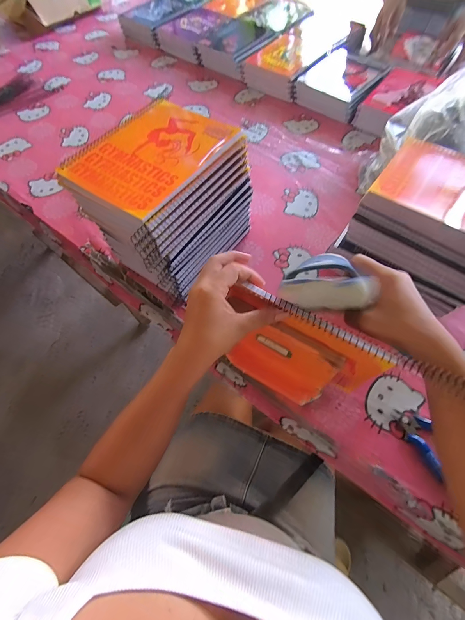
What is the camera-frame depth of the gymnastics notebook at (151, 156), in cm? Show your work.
Edges: (117, 222), (240, 130)
Physical size across the line of sight ≈ 19.9 cm
Size in the image = √((240 − 117)² + (222 − 130)²) = 154 px
Focal length ≈ 290 px
Depth = focal length × physical size / size in the image = 290 × 19.9 / 154 = 37.5 cm
